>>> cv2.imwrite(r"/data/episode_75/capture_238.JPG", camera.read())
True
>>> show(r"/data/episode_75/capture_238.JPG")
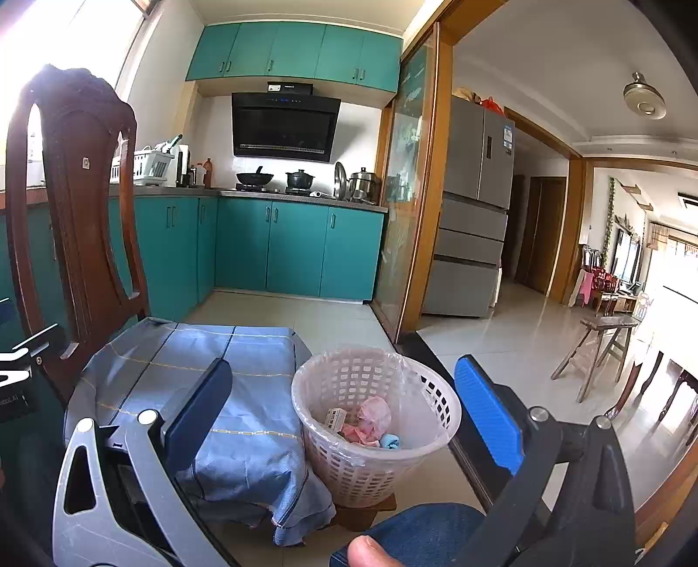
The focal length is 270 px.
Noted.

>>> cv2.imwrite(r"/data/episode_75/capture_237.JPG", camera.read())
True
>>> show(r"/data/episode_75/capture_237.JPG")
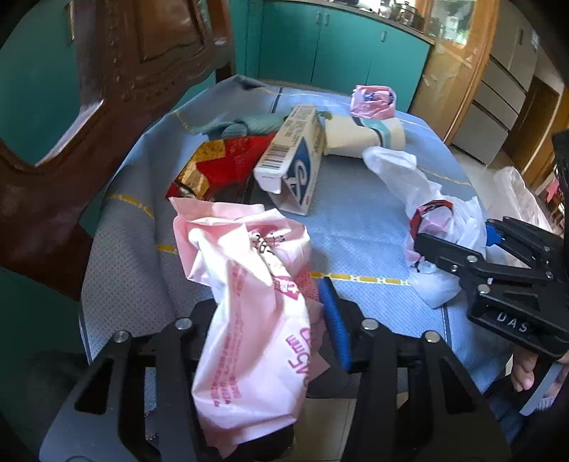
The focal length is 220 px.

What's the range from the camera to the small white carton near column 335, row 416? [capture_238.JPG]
The depth is 0.49 m.
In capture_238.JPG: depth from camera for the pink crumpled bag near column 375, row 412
It's about 0.51 m away.
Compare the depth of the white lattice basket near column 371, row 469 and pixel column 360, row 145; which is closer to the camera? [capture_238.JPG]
The white lattice basket near column 371, row 469 is closer to the camera.
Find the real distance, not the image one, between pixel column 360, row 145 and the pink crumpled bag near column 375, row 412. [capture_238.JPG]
Around 2.43 m.
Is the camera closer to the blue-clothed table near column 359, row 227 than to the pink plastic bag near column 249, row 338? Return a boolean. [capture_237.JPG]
false
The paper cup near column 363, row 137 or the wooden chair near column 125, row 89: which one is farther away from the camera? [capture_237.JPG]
I think the paper cup.
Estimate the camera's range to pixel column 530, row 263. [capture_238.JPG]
About 4.06 m from the camera.
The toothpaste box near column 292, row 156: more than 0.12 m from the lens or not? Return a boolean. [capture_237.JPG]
true
